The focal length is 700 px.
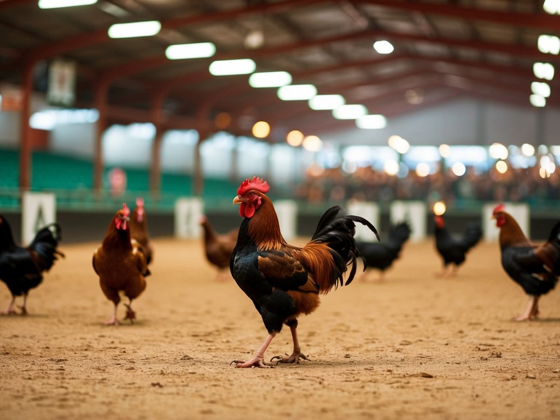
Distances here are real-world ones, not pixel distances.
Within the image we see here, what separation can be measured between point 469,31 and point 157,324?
20.6 metres

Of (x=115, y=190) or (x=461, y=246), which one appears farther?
(x=115, y=190)

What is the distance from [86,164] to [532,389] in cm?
3190

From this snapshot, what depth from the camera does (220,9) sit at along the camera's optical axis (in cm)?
2344

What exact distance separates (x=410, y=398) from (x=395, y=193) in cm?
2913

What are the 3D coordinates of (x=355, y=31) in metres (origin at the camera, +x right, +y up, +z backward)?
(2.98, 7.04, -27.42)

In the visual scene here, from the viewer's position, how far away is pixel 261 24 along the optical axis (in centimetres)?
2554

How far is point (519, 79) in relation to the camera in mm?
35250

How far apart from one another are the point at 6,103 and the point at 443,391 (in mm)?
21958

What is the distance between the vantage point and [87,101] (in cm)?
3436

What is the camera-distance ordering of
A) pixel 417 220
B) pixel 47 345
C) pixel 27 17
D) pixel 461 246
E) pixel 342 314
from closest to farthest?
pixel 47 345 < pixel 342 314 < pixel 461 246 < pixel 27 17 < pixel 417 220

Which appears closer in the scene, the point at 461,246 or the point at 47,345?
the point at 47,345

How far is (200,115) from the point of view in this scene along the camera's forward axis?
36104mm

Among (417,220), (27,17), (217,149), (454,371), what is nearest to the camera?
(454,371)

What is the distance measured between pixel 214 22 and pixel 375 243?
42.4 ft

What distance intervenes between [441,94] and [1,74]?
986 inches

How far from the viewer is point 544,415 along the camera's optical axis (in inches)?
179

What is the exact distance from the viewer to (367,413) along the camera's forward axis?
4542 mm

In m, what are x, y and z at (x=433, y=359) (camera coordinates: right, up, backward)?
(1.47, -1.42, -6.63)

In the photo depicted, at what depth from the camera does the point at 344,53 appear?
32579mm

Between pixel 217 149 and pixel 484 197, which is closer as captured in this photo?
pixel 484 197

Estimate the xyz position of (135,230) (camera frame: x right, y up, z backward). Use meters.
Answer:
(-2.35, -0.33, -11.27)

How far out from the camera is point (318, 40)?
26805 mm
